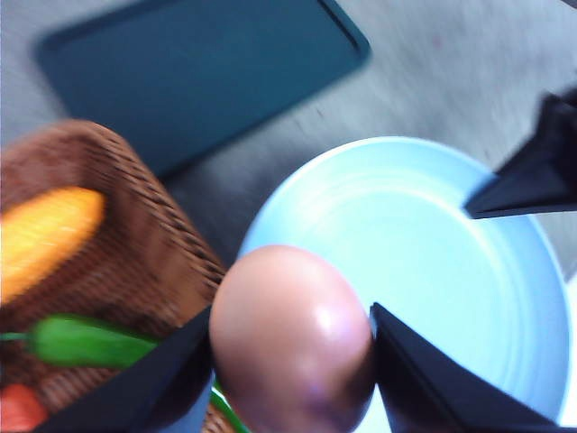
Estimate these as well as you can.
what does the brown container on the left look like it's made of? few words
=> woven wicker or a wicker-like material
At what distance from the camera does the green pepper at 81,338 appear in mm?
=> 245 mm
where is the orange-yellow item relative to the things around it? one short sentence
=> It's in the brown basket.
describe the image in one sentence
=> A dark gripper is around a round pinkish-brown object by a light blue plate, with a brown basket of colorful produce-like items on the left and a dark flat rectangle behind on a grey surface.
